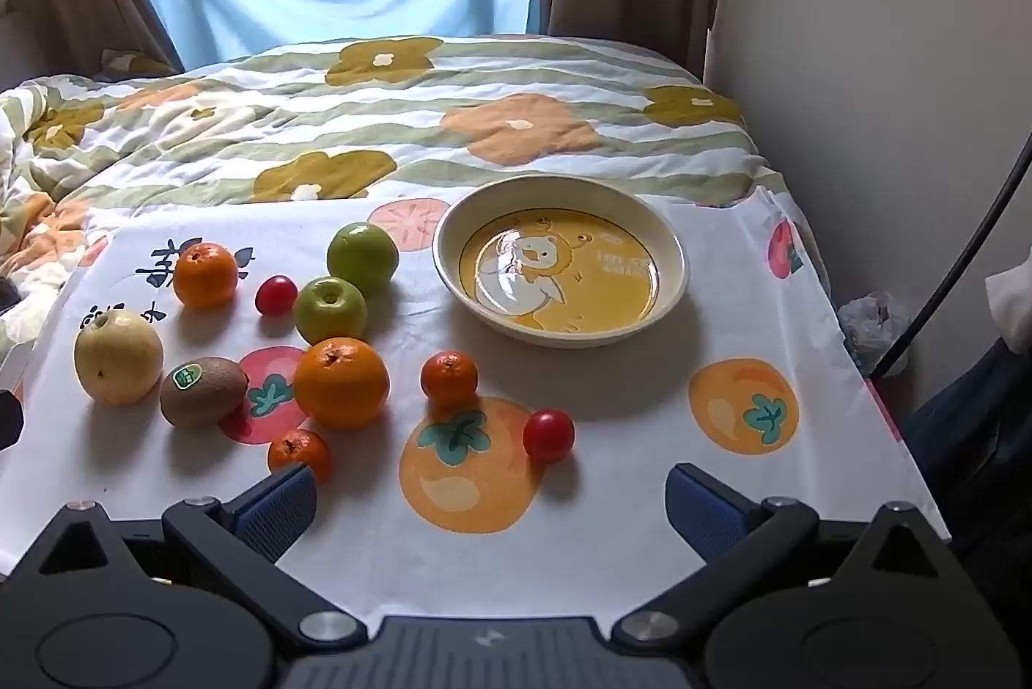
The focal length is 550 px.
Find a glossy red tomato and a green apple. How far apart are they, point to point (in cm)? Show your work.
Glossy red tomato: at (550, 431), depth ≈ 32.0 cm
Green apple: at (363, 256), depth ≈ 40.2 cm
Gap across the image ≈ 17.5 cm
Depth gap = 40.2 − 32.0 = 8.2 cm
Distance = √(gap across the image² + depth gap²) = √(17.5² + 8.2²) = 19.3 cm
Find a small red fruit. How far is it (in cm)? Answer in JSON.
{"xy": [278, 292], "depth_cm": 40.3}
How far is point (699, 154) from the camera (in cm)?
89.8
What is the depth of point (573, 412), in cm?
35.8
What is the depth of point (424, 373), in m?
0.351
